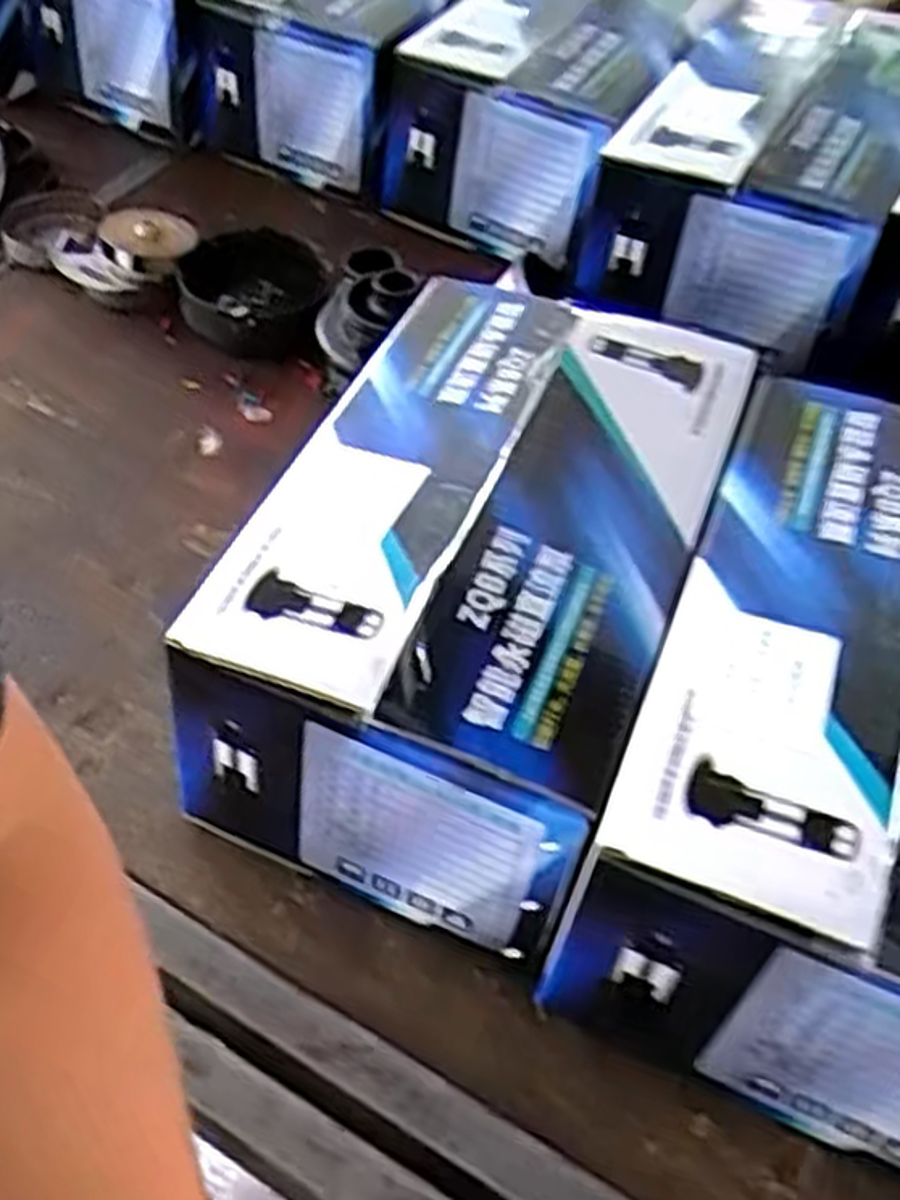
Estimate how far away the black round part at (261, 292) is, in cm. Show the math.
Endpoints: (176, 286), (329, 286)
Real size ≈ 14.5 cm
Apparent size = 329 − 176 = 153 px
Focal length ≈ 1140 px
Distance from the camera = focal length × real size ÷ apparent size = 1140 × 14.5 ÷ 153 = 108.0 cm
